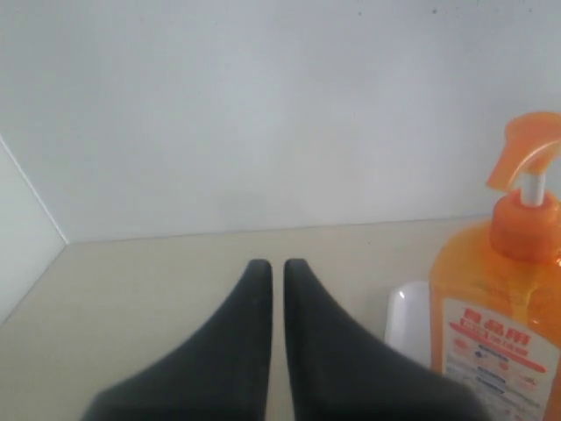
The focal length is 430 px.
Operator: Estimate how far the bottle at (500, 325) lies from the tray at (405, 320) in the physical scene. Measure in m. Round it.
Robot: 0.25 m
Operator: Can you see whether the tray at (405, 320) or the bottle at (500, 325) is farther from the camera?
Robot: the tray
Operator: Depth-wise, how much farther is the surface at (89, 201) than the surface at (228, 76) in m? Round it.
Robot: 0.16 m
Operator: Is the surface at (219, 70) at a shallower depth than the surface at (166, 154)? Yes or no?
Robot: yes
